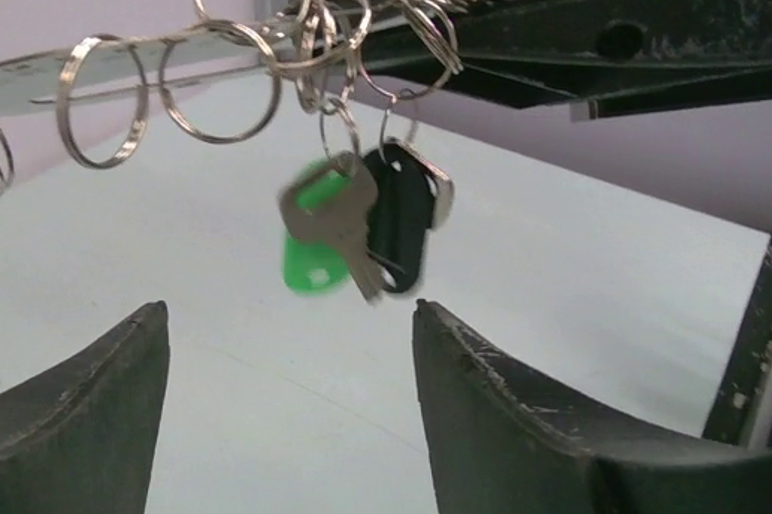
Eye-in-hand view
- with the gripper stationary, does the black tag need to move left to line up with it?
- Yes
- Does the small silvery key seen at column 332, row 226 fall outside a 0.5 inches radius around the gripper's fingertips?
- Yes
